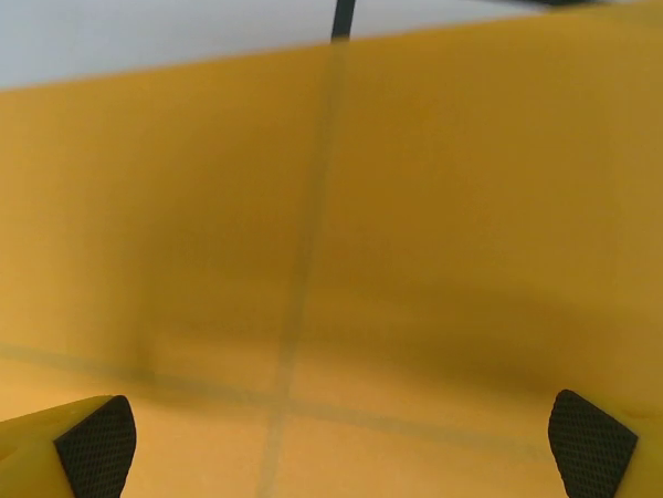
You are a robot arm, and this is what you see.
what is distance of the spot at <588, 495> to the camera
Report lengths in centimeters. 8.0 cm
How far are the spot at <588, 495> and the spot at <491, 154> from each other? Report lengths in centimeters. 7.0 cm
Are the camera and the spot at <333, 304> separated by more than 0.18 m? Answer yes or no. No
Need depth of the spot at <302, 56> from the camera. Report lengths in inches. 3.8 in
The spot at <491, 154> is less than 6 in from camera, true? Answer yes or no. Yes
